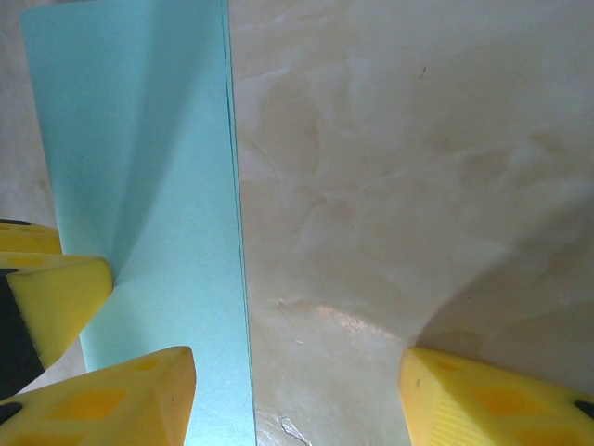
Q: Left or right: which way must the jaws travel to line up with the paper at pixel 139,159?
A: left
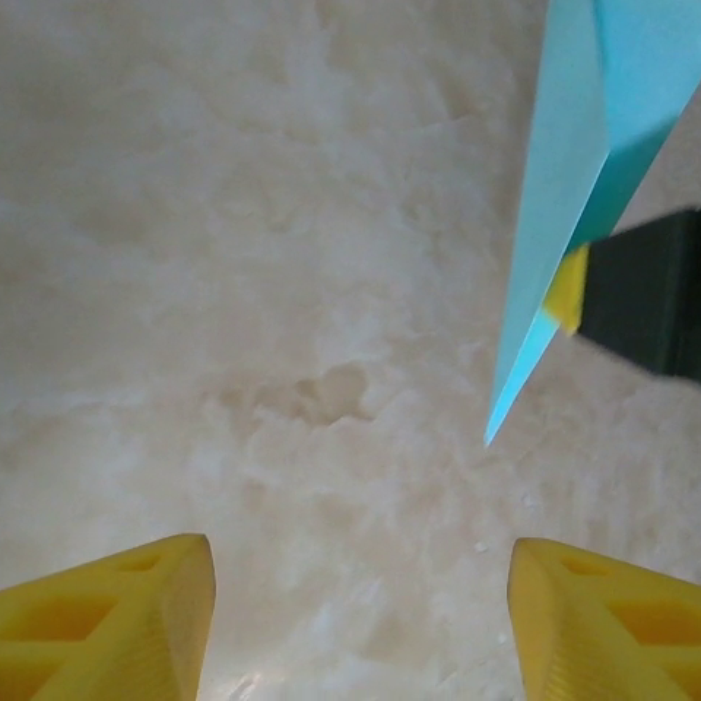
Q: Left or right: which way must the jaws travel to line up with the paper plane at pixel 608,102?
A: right
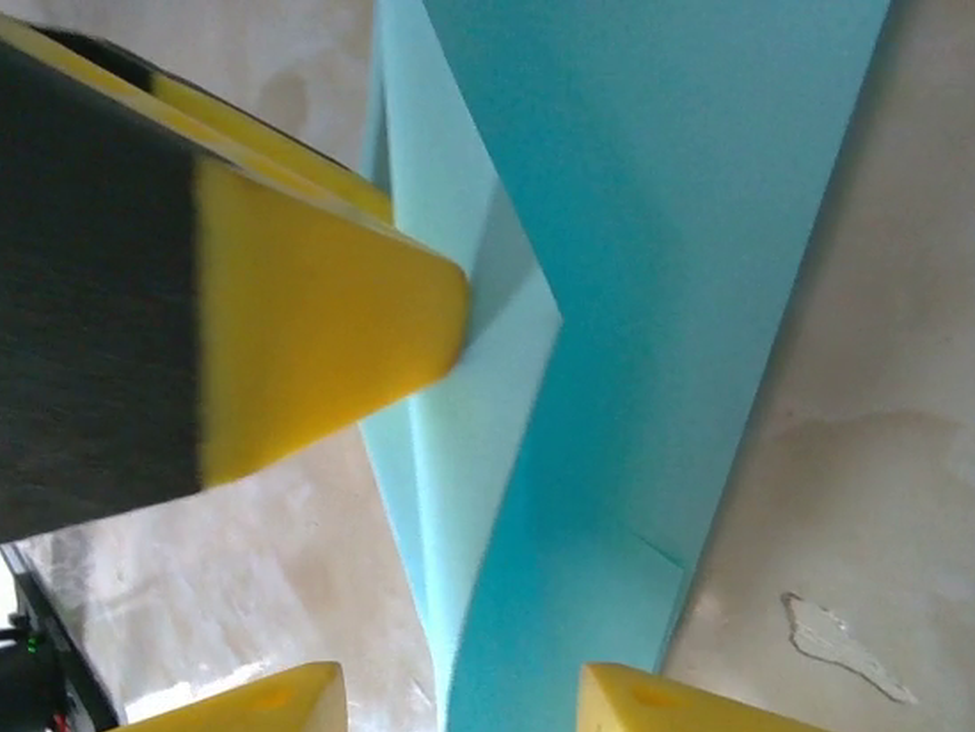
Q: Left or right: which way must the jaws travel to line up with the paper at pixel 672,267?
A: right
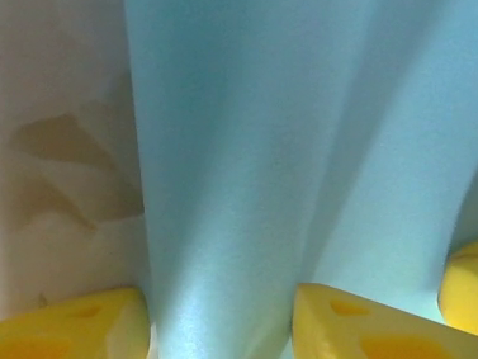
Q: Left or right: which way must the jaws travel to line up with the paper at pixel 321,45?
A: right
